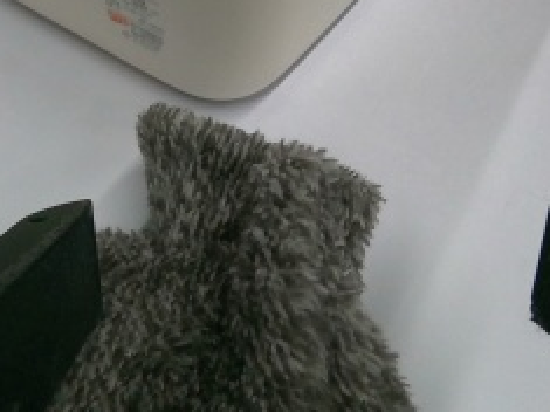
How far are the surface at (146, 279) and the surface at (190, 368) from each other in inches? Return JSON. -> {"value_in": 1.0}
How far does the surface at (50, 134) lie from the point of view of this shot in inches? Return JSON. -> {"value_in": 8.2}
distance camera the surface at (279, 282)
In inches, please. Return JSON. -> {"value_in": 4.0}
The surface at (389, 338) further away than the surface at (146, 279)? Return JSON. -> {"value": true}
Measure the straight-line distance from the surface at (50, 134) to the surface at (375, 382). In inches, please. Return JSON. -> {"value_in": 6.4}
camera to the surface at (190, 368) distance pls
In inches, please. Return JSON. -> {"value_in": 4.4}
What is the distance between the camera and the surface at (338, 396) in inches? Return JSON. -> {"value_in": 4.5}
